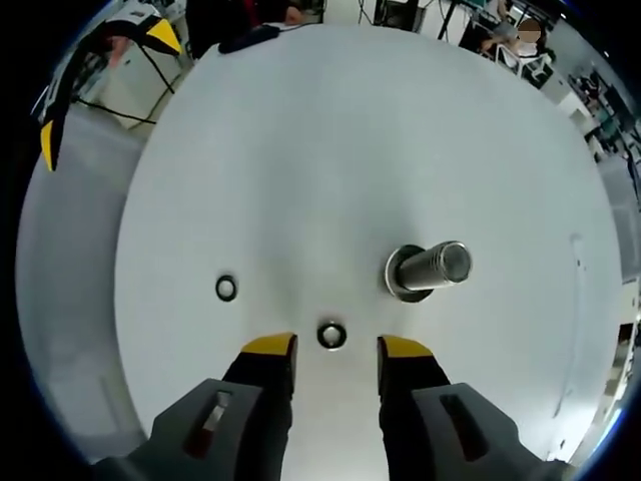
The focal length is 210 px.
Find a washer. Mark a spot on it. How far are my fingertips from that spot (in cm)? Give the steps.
Where the fingertips would meet: pixel (334, 342), depth ≈ 12.5 cm
Washer: pixel (333, 335), depth ≈ 13.1 cm
Ahead = object depth − fingertip depth = 13.1 − 12.5 = 0.6 cm
Right of the fingertips ≈ -0.1 cm
Down from the fingertips ≈ -0.3 cm
Distance = √(ahead² + right² + down²) = √(0.6² + (-0.1)² + (-0.3)²) = 0.7 cm
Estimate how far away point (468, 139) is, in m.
0.167
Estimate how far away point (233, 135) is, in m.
0.168
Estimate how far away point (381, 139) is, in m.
0.164
